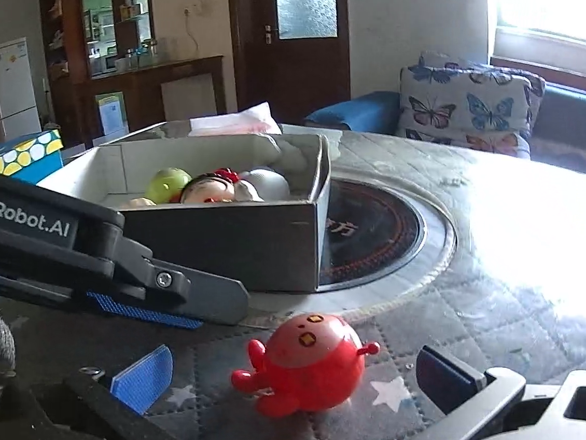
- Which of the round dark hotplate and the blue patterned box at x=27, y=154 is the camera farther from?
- The blue patterned box.
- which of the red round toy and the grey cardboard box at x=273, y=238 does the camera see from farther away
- The grey cardboard box.
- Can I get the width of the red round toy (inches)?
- 1.9 inches.
